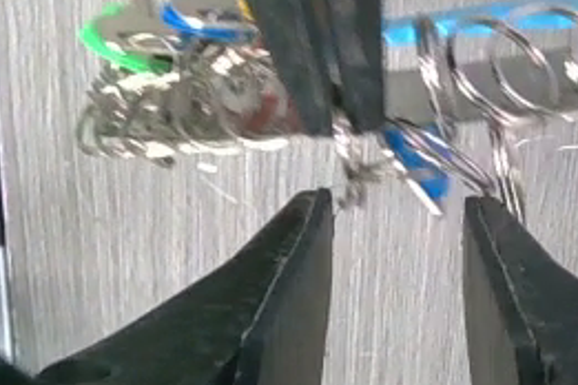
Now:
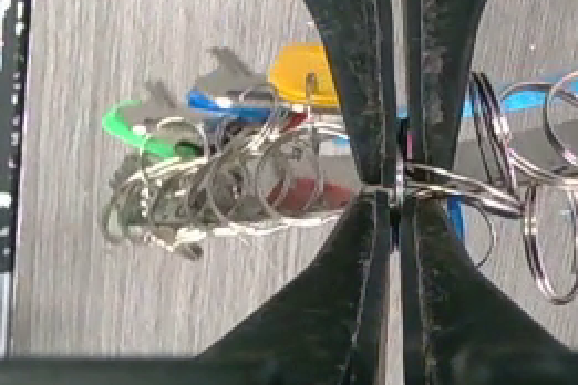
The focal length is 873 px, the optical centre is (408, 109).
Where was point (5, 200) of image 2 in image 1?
out of view
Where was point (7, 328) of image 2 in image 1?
[8, 300]
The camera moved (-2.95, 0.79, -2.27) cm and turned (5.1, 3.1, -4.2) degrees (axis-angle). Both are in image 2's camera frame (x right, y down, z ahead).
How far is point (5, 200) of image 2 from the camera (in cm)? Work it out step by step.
Same point in image 1: out of view, so can't triangulate
Depth by eye ≈ 41.2 cm
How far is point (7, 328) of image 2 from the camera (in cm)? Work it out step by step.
Same point in image 1: (8, 300)
Lens distortion: small
With the camera's turn undone = (8, 300) rotated by (-5.1, -3.1, 4.2) degrees = (-77, 356)
Shift in x = -77 - 7 = -84 px
Pixels from centre = -77 - 408 = -485 px
Depth = (focal length × move right - pixels from centre × move ahead) / shift = (873 × (-2.95) - (-485) × (-2.27)) / (-84) = (-2575.35 - 1100.95) / (-84) = -3676.3 / (-84) = 43.8 cm
